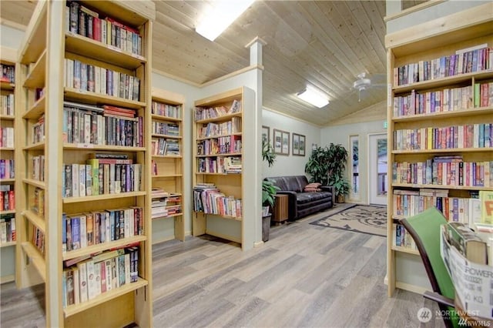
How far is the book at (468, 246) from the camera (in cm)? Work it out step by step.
Opposite edges: (445, 225), (487, 264)
True span: about 18.2 cm
Span in the image = sqrt((487 - 445)^2 + (264 - 225)^2) = 57 px
Focal length: about 230 px
Distance from the camera = focal length * true span / span in the image = 230 * 18.2 / 57 = 73.4 cm
